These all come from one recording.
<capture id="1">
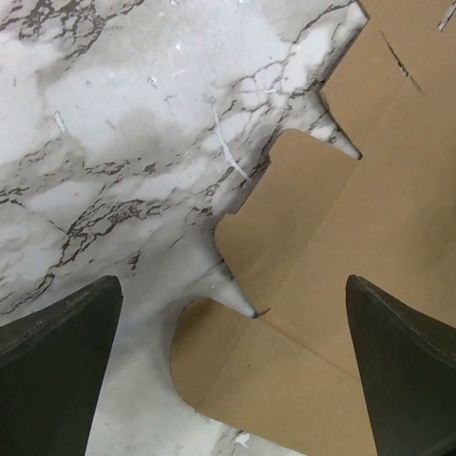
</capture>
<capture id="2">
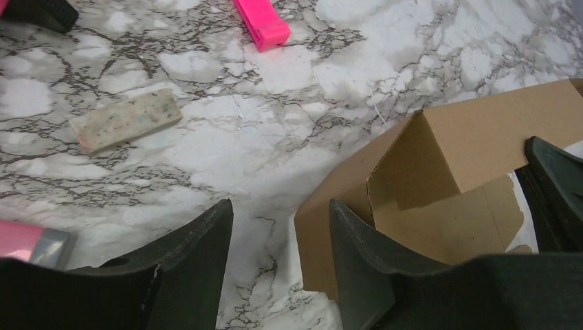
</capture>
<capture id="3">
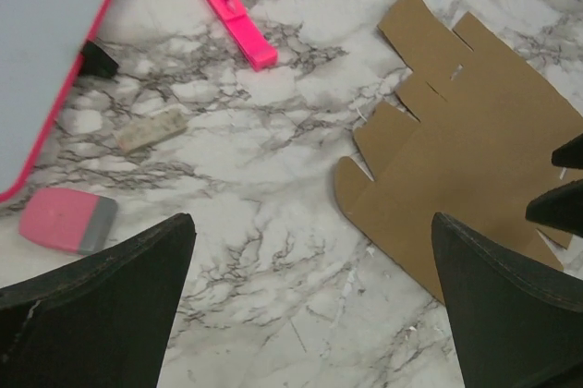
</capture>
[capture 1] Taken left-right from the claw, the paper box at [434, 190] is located 4 inches right.
